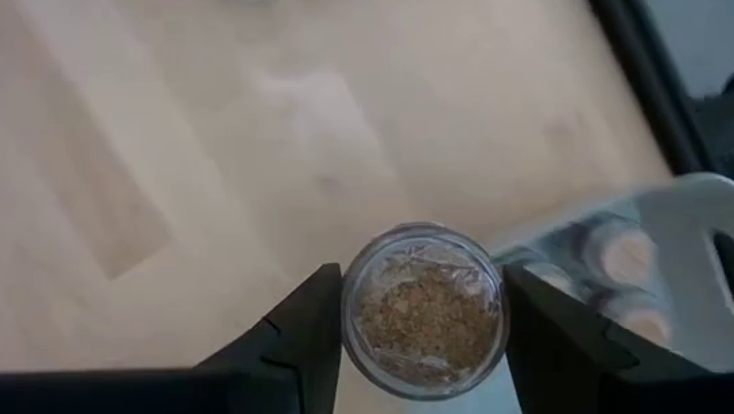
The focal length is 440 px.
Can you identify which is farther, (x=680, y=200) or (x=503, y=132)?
(x=503, y=132)

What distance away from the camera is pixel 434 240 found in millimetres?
94

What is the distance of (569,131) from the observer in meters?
0.279

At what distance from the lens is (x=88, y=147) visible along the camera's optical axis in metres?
0.269

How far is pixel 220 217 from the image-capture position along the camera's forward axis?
0.903ft

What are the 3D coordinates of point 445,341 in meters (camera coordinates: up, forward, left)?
(-0.028, 0.089, -0.016)

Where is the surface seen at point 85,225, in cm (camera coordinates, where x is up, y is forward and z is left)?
(-1.2, 27.3, 17.3)

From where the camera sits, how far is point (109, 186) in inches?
10.68

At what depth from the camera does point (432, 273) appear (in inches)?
3.62

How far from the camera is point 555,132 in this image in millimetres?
279

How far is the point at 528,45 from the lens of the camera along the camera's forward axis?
274mm

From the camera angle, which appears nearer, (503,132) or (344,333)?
(344,333)

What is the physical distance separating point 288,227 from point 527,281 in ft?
0.666

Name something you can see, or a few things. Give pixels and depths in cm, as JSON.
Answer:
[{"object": "round spice jar", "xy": [422, 308], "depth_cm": 9.0}]

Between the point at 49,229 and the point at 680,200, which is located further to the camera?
the point at 49,229

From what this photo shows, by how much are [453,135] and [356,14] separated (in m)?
0.096

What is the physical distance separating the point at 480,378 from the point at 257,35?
24.3cm

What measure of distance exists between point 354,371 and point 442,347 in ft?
0.702
